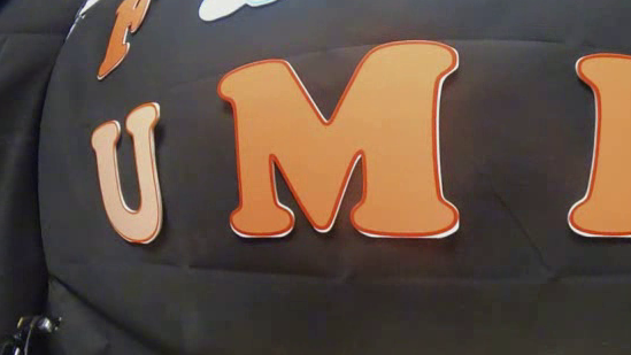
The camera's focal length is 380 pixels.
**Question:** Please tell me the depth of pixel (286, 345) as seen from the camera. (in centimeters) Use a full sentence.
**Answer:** Seen from the camera, pixel (286, 345) lies at a depth of 61.8 cm.

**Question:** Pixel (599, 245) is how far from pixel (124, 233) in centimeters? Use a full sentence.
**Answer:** The distance separating pixel (124, 233) and pixel (599, 245) is roughly 85.4 cm.

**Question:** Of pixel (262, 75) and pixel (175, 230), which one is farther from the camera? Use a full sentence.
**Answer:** Of pixel (175, 230) and pixel (262, 75), the camera is farther from pixel (175, 230).

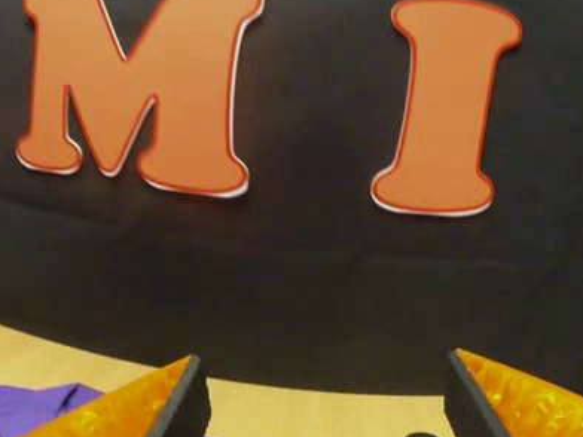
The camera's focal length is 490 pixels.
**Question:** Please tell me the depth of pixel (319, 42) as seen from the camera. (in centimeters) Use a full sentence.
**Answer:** Seen from the camera, pixel (319, 42) lies at a depth of 51.9 cm.

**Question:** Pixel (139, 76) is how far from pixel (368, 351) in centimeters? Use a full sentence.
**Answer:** The distance separating pixel (368, 351) and pixel (139, 76) is roughly 54.6 cm.

